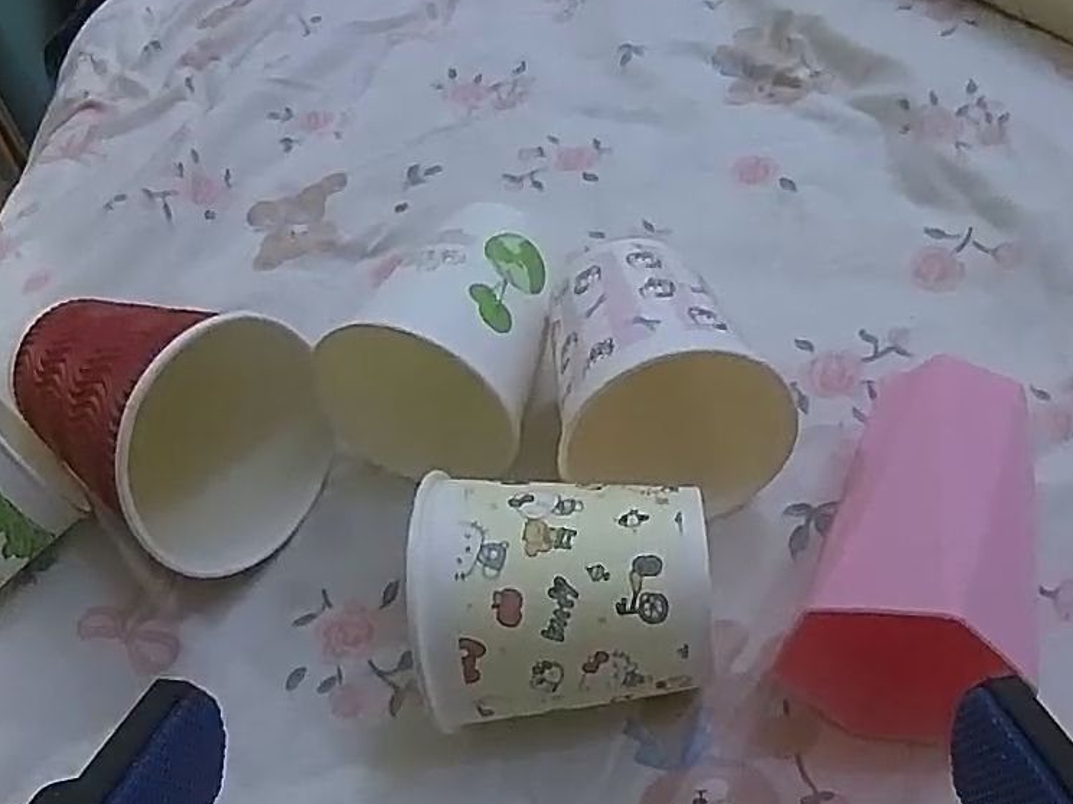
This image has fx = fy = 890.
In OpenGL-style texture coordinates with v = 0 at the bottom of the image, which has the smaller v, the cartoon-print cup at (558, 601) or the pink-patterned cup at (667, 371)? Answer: the cartoon-print cup
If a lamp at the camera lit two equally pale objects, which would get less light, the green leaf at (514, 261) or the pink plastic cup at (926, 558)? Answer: the green leaf
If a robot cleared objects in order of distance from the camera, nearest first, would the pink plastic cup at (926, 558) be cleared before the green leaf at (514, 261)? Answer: yes
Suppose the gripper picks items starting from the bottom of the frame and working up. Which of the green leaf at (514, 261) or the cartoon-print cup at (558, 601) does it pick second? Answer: the green leaf
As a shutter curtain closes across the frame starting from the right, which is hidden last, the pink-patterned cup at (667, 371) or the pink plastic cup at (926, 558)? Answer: the pink-patterned cup
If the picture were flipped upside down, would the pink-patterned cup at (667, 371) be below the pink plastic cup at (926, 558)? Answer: yes
